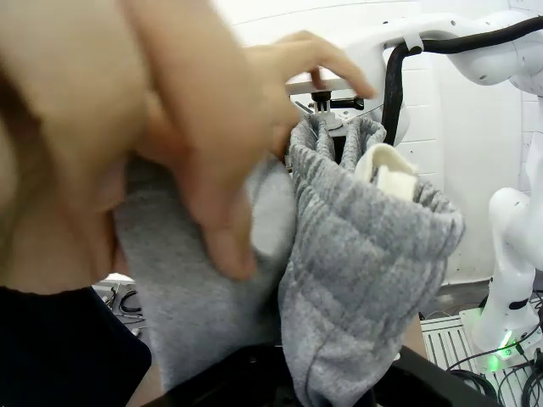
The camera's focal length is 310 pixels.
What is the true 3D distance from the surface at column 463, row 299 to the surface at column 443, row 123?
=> 1.125 m.
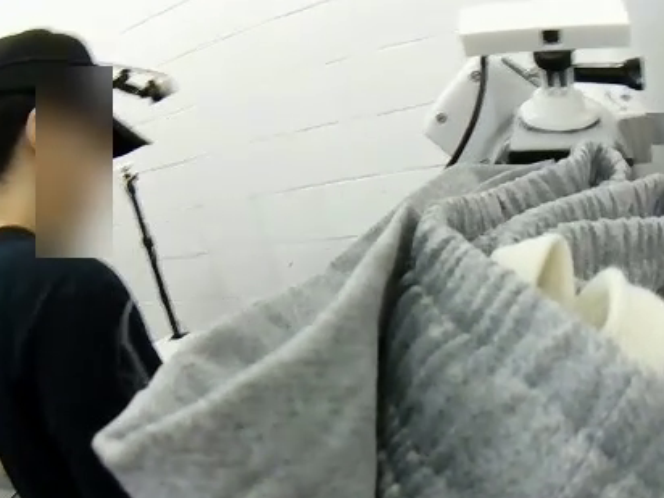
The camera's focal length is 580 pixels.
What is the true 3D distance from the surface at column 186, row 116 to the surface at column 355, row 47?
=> 0.703 m.
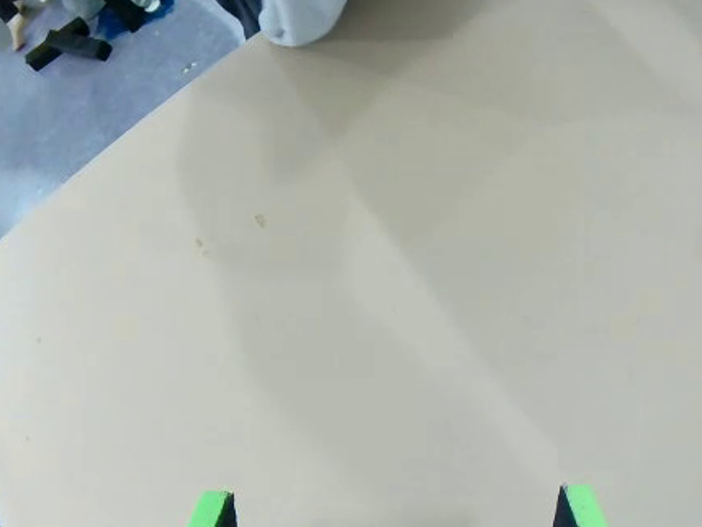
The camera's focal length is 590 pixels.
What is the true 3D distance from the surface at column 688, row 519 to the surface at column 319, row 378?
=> 0.287 m.
